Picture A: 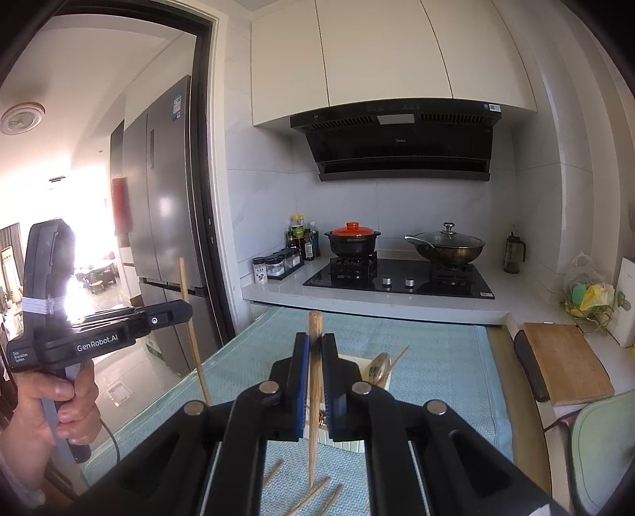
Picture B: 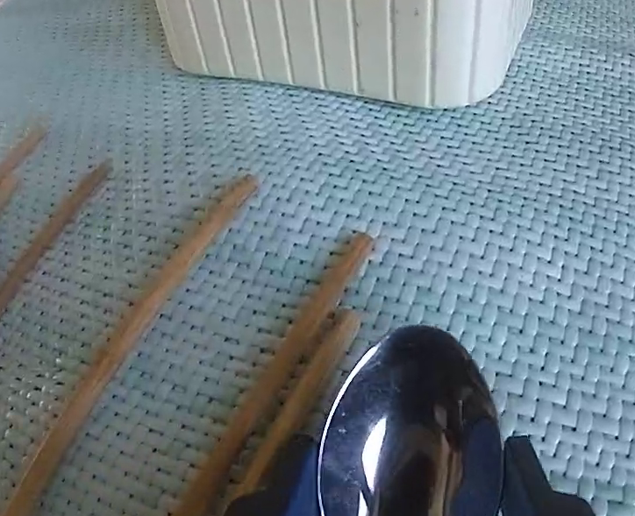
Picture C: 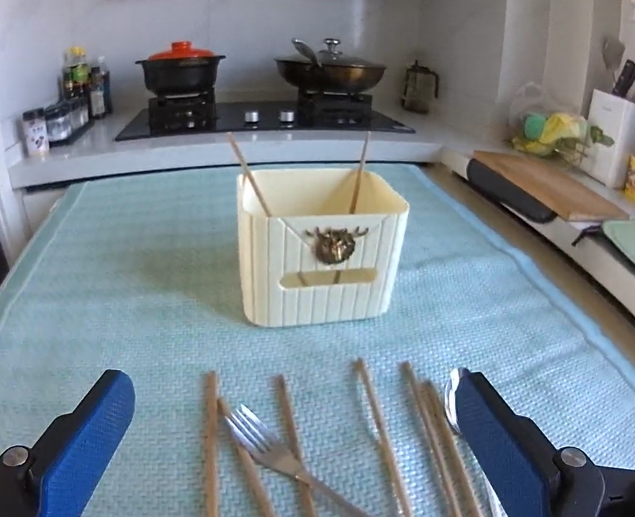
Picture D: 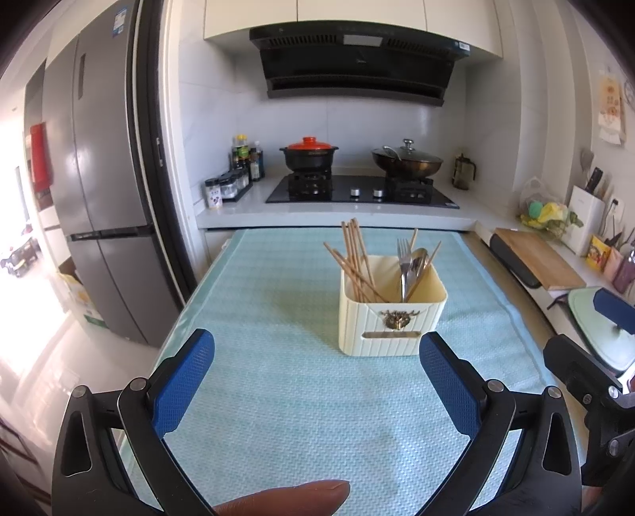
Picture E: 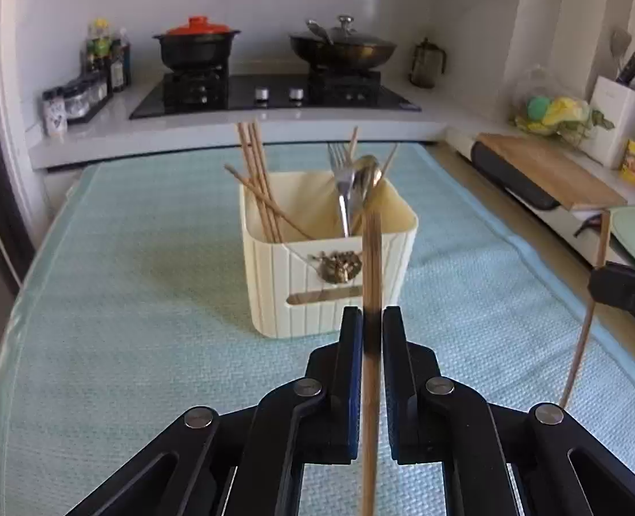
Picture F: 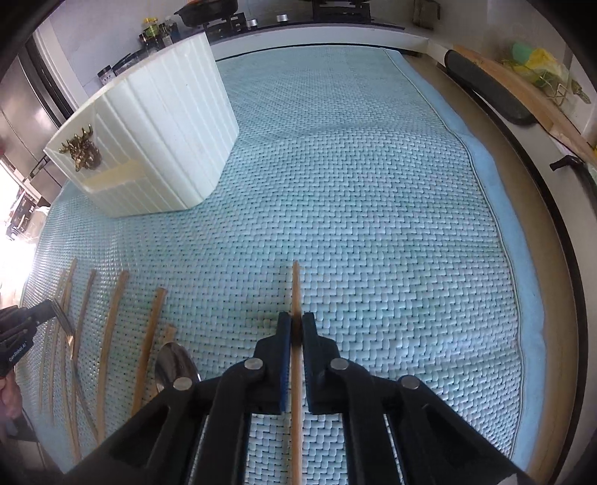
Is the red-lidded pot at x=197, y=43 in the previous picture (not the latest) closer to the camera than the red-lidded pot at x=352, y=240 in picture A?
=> yep
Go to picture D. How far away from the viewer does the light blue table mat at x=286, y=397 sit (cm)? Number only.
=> 32.9
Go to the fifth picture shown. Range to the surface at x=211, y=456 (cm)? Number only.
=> 6.6
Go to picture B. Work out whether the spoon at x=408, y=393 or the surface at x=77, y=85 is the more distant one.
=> surface at x=77, y=85
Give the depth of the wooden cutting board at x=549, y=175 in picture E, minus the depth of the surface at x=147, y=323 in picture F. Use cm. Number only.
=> 41.2
